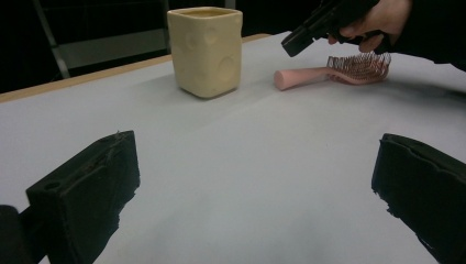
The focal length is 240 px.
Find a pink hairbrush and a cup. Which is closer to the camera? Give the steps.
Pink hairbrush: at (358, 69), depth ≈ 40.6 cm
Cup: at (204, 28), depth ≈ 28.5 cm
Comparison: 28.5 < 40.6
Answer: cup
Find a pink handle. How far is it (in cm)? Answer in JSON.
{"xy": [288, 78], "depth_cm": 36.4}
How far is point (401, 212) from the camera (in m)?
0.078
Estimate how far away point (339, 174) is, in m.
0.226
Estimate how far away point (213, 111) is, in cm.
31.9
